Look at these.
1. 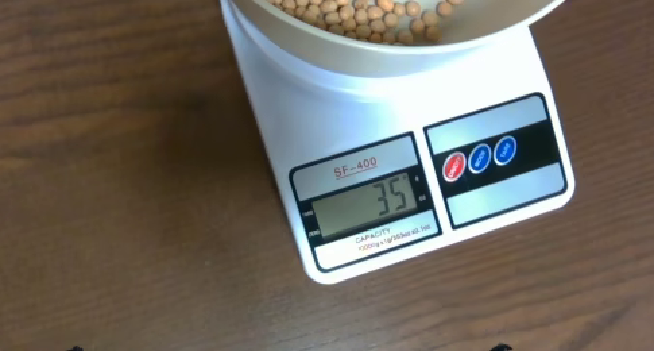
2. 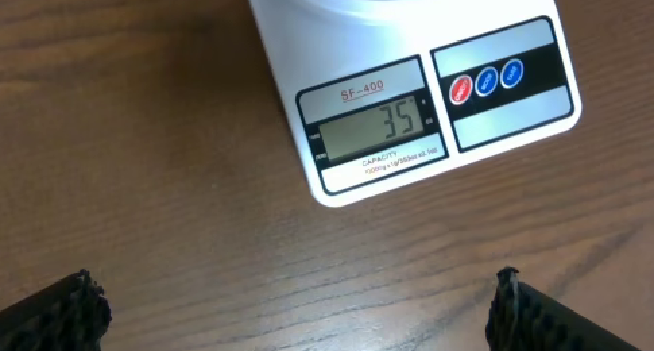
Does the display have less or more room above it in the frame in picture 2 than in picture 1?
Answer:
less
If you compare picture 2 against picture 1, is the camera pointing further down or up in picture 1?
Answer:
up
